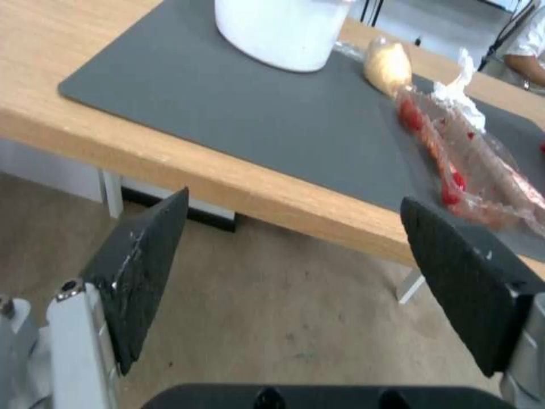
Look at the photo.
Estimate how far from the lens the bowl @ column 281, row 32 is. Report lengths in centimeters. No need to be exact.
Around 37 cm
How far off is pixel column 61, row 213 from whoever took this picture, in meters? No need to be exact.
Around 1.07 m
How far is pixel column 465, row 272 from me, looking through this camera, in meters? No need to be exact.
Around 0.09 m
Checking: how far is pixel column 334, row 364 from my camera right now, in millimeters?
Around 1022 mm
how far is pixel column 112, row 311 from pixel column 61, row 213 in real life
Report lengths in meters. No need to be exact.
Around 1.26 m
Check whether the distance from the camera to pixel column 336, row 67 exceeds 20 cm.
Yes
